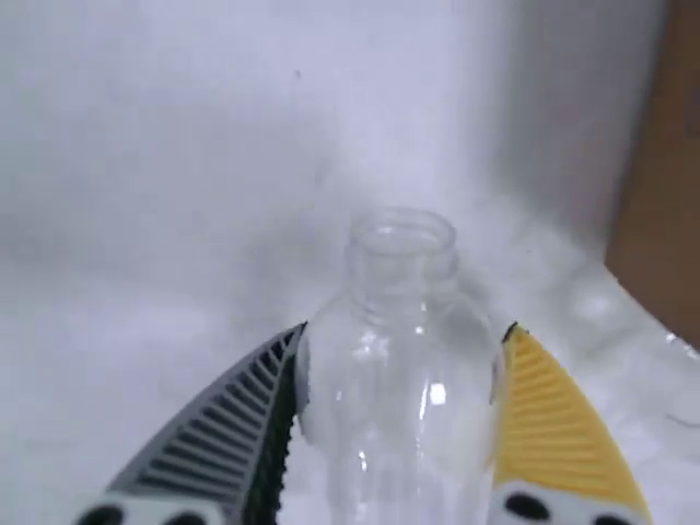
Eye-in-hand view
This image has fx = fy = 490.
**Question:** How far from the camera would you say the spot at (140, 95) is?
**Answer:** about 10.9 cm

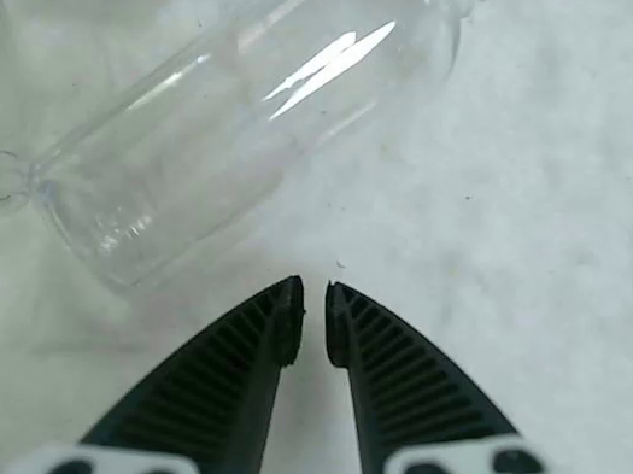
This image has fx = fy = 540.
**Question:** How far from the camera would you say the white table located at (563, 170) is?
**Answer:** about 18.6 cm

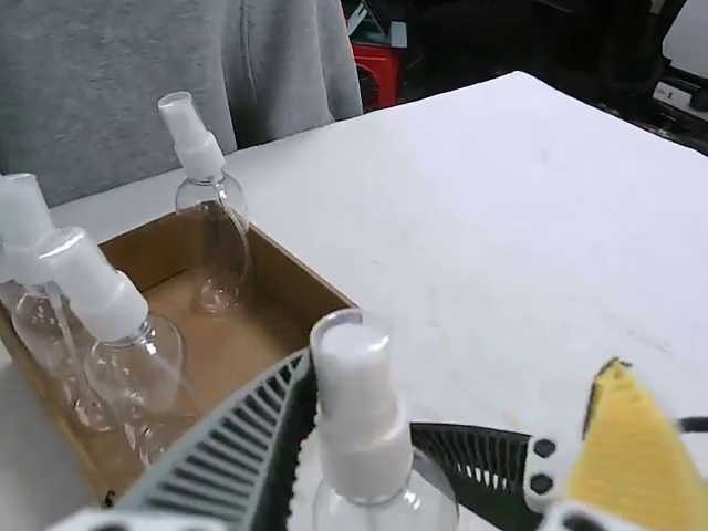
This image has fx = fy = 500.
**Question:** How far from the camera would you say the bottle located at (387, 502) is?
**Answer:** about 12.6 cm

